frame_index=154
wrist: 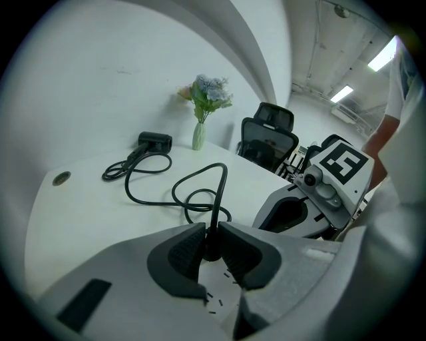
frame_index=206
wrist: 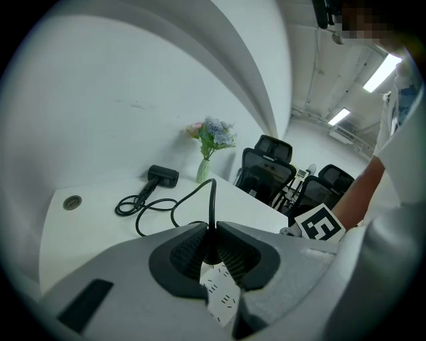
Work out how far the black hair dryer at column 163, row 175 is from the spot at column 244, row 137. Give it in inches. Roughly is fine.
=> 39 inches.
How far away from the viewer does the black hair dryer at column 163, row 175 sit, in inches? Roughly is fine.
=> 15 inches.
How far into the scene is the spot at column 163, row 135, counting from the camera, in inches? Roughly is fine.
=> 16 inches.
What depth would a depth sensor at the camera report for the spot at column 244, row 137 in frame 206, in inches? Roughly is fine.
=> 43 inches.
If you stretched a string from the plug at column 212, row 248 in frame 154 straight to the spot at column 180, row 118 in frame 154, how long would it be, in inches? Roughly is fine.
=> 22 inches.
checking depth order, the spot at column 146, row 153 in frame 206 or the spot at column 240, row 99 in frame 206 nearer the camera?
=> The spot at column 146, row 153 in frame 206.
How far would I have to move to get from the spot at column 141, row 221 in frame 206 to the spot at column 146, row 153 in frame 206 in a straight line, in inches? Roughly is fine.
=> 11 inches.
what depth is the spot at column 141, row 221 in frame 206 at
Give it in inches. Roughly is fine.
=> 9 inches.
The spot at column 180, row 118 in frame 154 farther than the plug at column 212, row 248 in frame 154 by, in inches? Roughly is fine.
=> 15 inches.
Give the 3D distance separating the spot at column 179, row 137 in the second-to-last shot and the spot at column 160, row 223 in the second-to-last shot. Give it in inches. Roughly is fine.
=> 19 inches.
